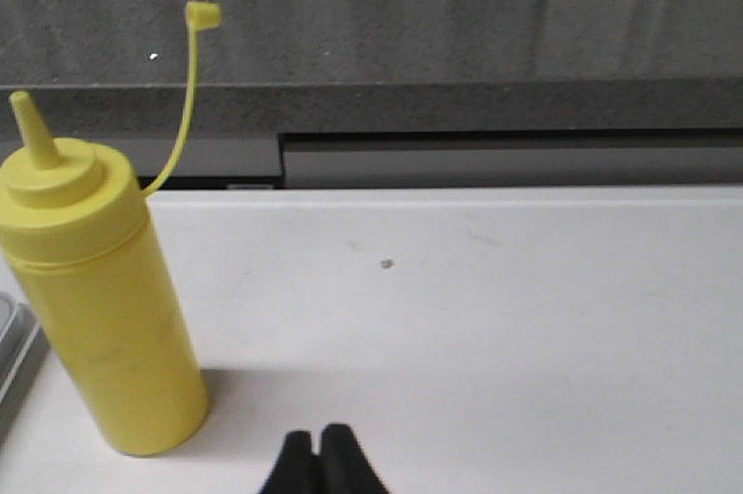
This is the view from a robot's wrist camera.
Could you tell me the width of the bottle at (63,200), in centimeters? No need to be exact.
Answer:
6 centimeters
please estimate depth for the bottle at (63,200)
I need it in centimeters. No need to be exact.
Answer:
25 centimeters
